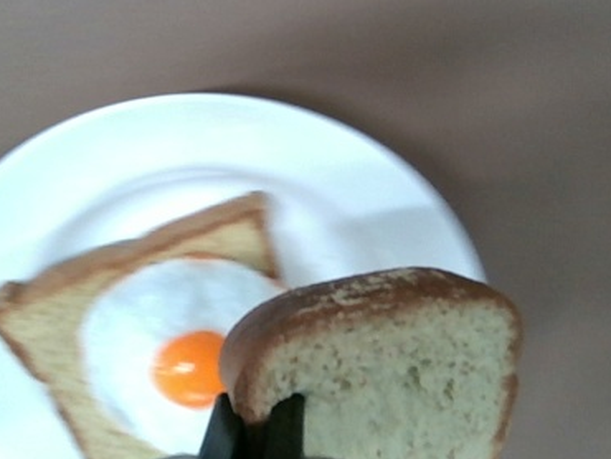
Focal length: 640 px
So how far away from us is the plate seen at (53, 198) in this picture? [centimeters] Looks like 24.2 centimeters.
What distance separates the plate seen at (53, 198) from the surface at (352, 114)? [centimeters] Around 12.0 centimeters.
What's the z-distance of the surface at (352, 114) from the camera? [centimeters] It's about 25.5 centimeters away.
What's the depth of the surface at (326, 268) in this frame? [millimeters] It's 273 millimeters away.
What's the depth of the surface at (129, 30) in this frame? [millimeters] Close to 238 millimeters.
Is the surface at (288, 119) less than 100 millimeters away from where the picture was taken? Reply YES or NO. NO.
